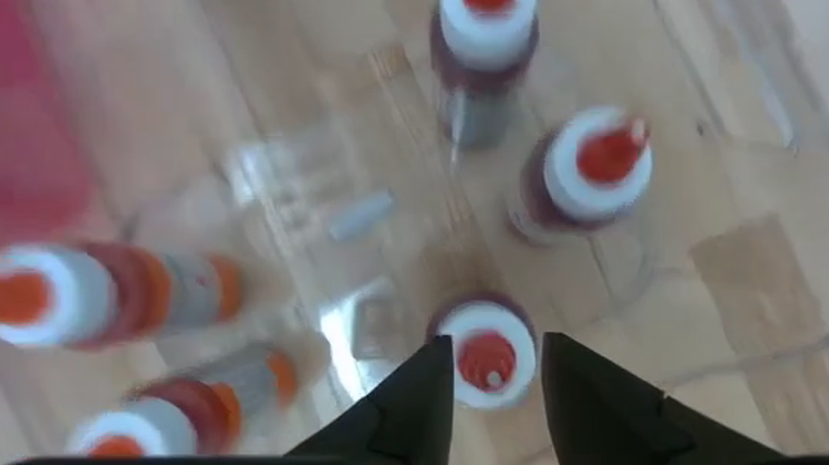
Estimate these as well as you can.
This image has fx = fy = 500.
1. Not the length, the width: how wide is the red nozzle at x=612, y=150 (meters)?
Approximately 0.012 meters.
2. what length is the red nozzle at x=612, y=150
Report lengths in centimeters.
I'd say 1.8 centimeters.
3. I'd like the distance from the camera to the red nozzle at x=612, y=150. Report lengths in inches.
5.0 inches or so.
